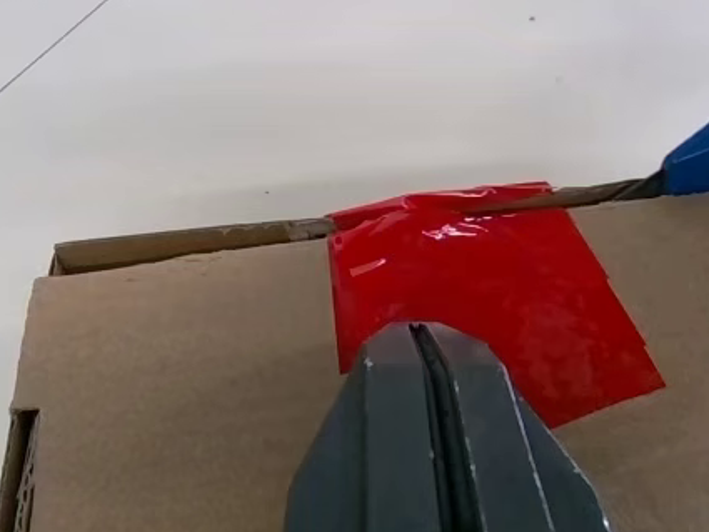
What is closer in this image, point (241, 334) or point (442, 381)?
point (442, 381)

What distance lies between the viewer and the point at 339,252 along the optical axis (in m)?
0.129

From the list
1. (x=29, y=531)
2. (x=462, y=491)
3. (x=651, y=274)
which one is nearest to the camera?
(x=462, y=491)

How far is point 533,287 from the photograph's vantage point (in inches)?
4.80

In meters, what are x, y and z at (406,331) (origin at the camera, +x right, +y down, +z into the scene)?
(0.007, 0.009, 0.089)

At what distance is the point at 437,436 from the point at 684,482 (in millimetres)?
55

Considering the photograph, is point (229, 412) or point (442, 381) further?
point (229, 412)

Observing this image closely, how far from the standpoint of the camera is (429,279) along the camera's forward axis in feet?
0.399

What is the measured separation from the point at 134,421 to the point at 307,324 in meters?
0.033

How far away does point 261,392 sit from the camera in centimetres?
10.6

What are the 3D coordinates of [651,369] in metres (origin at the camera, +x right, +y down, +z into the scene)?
(0.051, 0.018, 0.112)

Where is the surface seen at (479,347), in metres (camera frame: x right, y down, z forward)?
(0.016, 0.010, 0.081)

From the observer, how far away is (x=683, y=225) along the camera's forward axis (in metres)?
0.137

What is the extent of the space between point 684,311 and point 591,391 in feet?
0.094

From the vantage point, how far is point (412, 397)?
0.070 m

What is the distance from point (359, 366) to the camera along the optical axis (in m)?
0.078

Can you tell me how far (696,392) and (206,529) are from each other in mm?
82

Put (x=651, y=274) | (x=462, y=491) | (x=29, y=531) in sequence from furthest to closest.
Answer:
(x=651, y=274) > (x=29, y=531) > (x=462, y=491)

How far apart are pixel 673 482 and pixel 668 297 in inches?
1.54

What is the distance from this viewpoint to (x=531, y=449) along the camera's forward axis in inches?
2.53

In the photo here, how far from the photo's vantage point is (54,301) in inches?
4.67

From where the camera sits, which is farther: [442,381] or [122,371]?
[122,371]

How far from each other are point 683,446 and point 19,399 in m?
0.107
